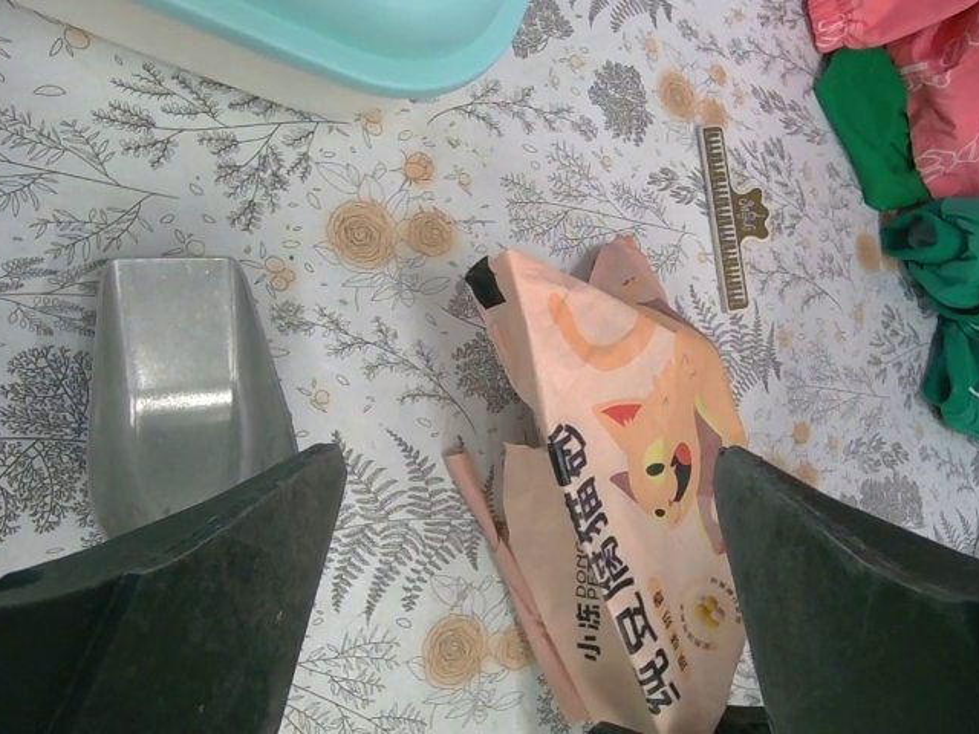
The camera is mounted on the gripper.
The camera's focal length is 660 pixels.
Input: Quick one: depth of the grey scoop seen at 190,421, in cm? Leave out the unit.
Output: 30.6
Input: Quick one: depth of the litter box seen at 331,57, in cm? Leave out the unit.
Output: 26.5
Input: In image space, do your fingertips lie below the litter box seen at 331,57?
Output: Yes.
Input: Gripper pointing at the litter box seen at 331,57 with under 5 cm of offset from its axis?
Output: No.
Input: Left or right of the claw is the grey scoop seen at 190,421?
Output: left
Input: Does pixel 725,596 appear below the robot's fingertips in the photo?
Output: Yes.
